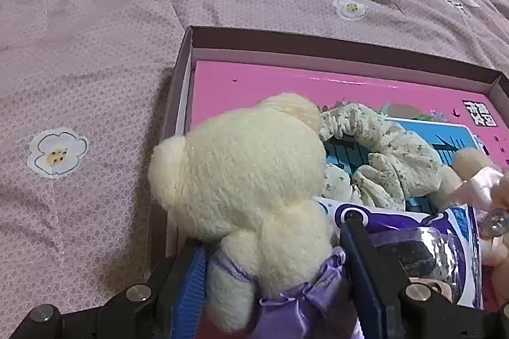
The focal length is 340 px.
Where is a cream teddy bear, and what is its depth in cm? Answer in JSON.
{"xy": [245, 174], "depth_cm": 9.8}
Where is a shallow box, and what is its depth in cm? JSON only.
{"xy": [339, 47], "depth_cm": 25.3}
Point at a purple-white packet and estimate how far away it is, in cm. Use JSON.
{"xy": [422, 240], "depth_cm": 13.2}
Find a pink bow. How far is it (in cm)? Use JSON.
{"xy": [483, 186], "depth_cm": 16.7}
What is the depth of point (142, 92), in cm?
20.6
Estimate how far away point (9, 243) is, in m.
0.128
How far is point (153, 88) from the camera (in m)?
0.211
